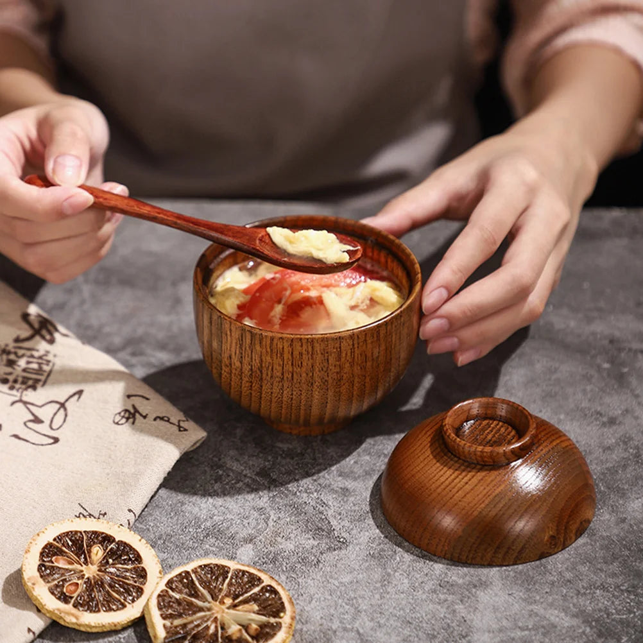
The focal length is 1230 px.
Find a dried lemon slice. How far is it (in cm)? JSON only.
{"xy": [90, 574], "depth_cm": 55.4}
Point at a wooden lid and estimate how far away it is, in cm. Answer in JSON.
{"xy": [488, 486], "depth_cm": 56.8}
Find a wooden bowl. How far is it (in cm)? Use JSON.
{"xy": [311, 360], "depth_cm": 59.2}
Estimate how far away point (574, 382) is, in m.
0.690
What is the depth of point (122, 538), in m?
0.571
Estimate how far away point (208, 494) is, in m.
0.619
